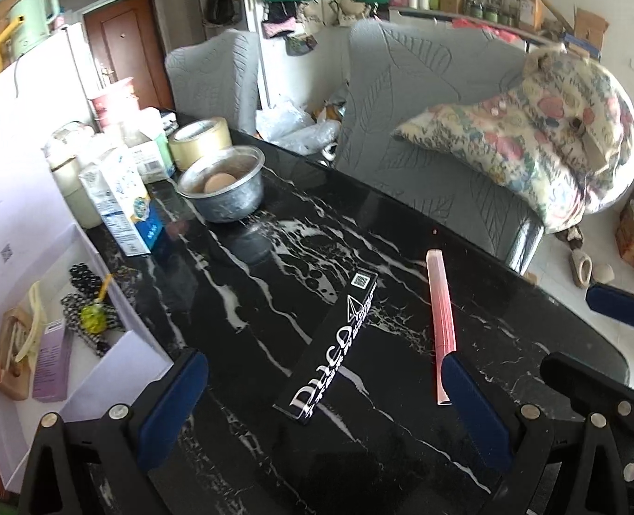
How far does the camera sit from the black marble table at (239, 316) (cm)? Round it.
~22 centimeters

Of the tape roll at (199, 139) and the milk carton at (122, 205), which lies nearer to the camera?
the milk carton

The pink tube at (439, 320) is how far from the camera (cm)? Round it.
~19 centimeters

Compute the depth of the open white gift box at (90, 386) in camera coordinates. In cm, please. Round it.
~13 centimeters

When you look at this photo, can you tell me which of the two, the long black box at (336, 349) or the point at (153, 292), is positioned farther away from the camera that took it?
the point at (153, 292)

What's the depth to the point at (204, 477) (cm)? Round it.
~14 centimeters

